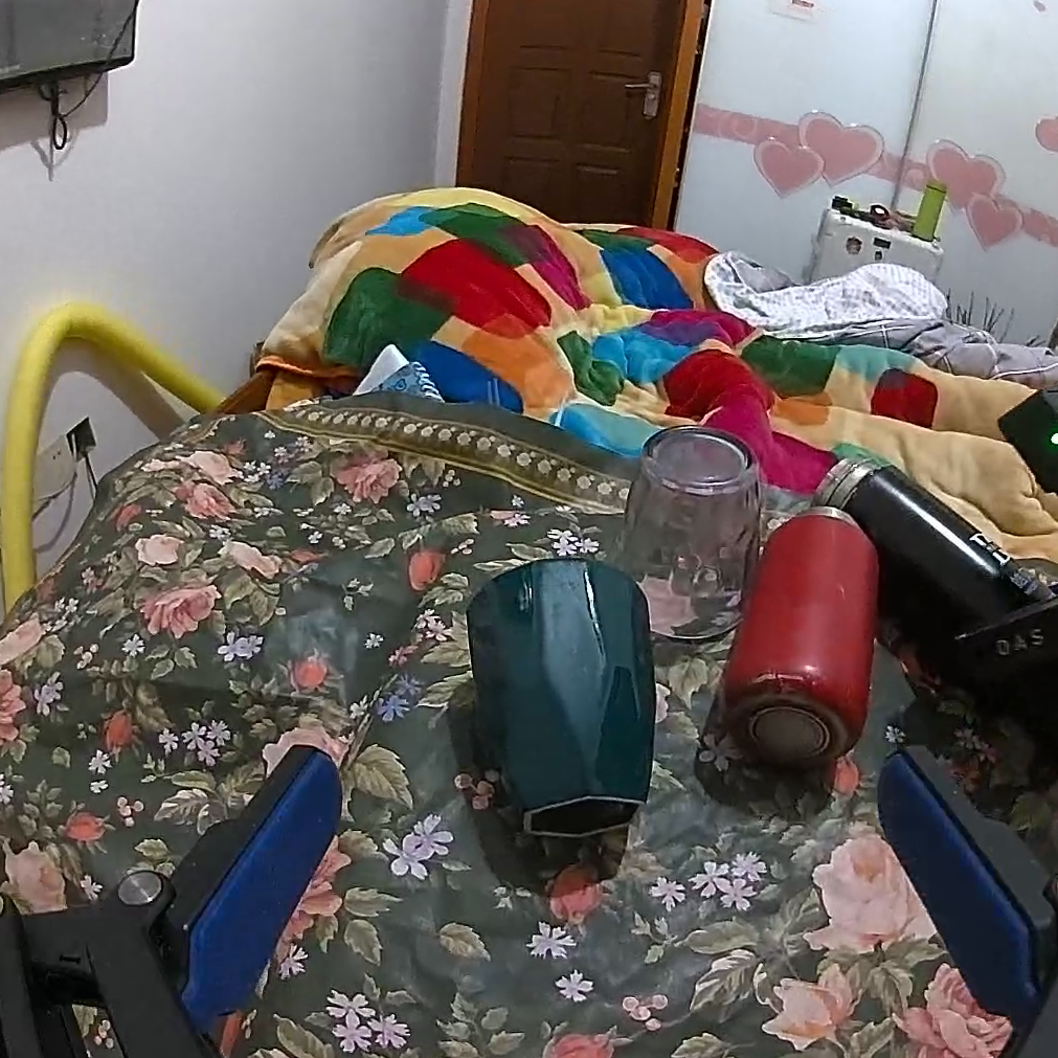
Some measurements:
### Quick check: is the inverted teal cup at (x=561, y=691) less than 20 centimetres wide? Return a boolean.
true

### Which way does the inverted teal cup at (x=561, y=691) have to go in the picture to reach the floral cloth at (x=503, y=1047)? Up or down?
down

